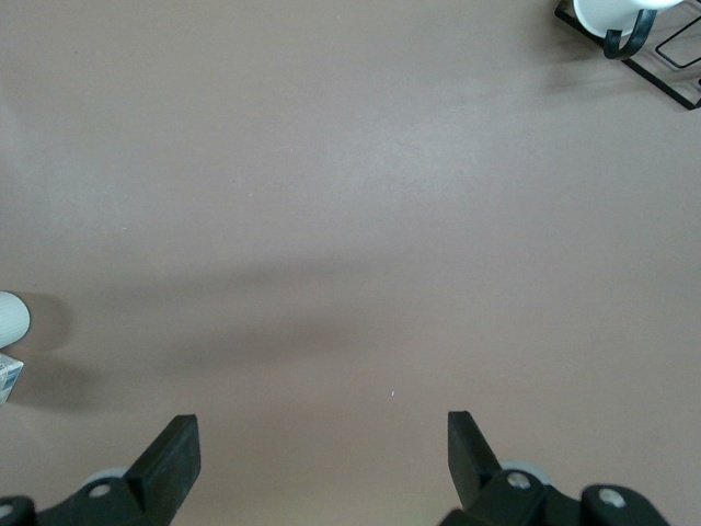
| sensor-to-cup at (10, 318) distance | 22.1 inches |
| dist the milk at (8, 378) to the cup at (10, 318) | 4.0 inches |
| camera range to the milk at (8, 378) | 23.5 inches |
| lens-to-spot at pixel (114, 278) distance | 23.0 inches |
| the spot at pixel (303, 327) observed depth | 23.3 inches |
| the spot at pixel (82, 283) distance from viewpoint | 23.1 inches |
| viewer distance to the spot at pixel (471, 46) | 21.1 inches |
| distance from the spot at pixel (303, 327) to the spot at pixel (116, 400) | 11.7 inches |
